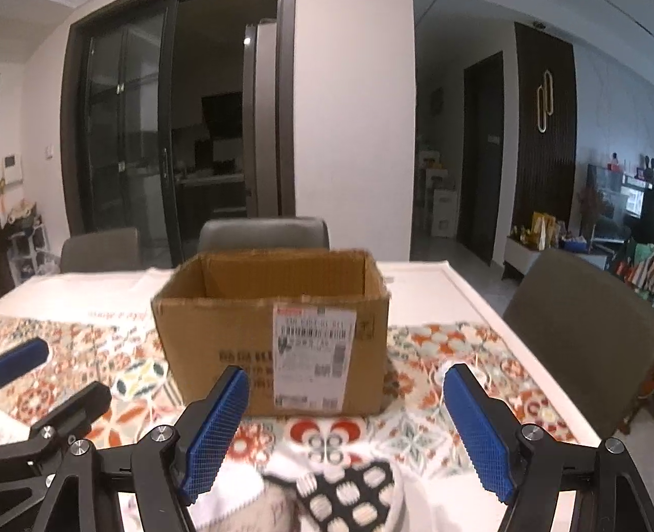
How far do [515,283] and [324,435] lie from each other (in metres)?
2.607

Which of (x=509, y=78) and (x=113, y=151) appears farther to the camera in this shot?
(x=509, y=78)

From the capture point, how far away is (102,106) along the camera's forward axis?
55.99 inches

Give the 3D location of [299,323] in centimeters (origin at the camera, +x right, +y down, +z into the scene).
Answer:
(-2.4, 5.0, 27.6)

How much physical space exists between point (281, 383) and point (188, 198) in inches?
141.23

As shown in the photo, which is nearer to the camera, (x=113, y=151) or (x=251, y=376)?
(x=251, y=376)

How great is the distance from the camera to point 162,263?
71.43 inches

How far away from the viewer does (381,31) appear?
1.226 metres

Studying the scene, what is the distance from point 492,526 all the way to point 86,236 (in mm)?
1190

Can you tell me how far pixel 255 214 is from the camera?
1.794 meters

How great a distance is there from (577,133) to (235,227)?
291.6cm

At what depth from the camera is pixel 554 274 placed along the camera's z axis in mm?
473

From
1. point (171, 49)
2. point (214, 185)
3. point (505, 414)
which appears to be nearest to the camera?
point (505, 414)

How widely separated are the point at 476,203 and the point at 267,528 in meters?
3.425

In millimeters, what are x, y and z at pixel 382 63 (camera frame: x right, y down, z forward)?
(254, -987, 1288)

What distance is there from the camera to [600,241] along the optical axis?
2.131 metres

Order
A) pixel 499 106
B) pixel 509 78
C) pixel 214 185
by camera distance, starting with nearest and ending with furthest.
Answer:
1. pixel 509 78
2. pixel 499 106
3. pixel 214 185

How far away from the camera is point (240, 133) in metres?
3.394

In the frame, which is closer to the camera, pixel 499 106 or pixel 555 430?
pixel 555 430

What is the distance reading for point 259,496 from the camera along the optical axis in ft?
0.648

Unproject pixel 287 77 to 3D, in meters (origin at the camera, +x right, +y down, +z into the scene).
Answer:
(-0.201, -0.917, 1.332)

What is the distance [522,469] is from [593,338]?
45.5cm

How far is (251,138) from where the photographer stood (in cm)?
166.9
